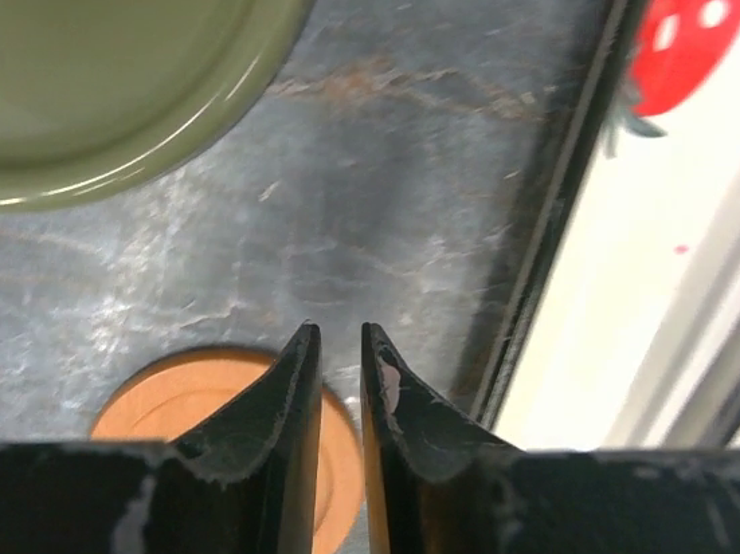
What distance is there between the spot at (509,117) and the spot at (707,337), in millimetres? 98 mm.
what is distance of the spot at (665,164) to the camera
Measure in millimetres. 173 mm.
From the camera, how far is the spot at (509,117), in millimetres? 168 mm.
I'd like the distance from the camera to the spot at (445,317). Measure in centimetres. 18.3 cm.
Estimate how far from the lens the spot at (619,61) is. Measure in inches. 6.0 in.
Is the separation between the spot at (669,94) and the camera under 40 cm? Yes.
